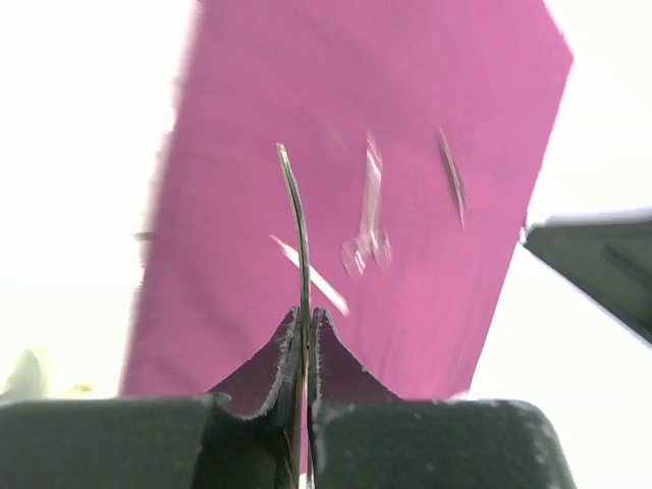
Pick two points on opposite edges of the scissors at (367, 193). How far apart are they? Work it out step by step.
Physical size ≈ 12.0 cm
Endpoints: (367, 138), (367, 261)
Size in pixels = 261 - 138 = 123 px
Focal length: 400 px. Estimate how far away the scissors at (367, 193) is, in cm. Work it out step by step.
Depth = focal length × physical size / size in pixels = 400 × 12.0 / 123 = 39.0 cm
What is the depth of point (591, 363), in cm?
68.4
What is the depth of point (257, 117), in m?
0.268
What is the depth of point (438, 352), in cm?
57.5
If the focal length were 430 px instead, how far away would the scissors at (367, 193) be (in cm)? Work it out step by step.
Depth = focal length × physical size / size in pixels = 430 × 12.0 / 123 = 42.0 cm
